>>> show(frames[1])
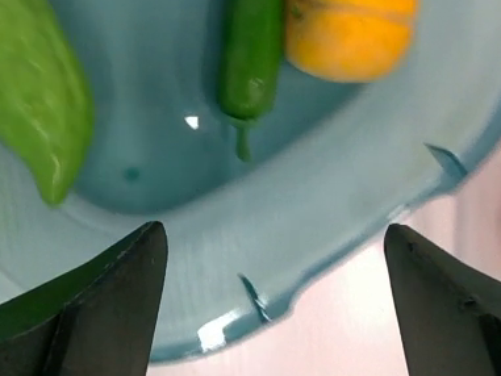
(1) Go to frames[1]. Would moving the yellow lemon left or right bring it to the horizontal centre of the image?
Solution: left
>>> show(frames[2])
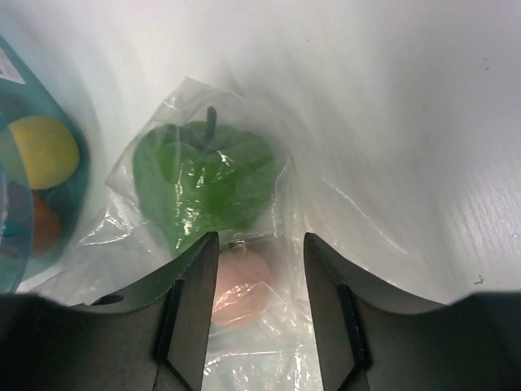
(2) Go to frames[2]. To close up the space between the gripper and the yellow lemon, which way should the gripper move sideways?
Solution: left
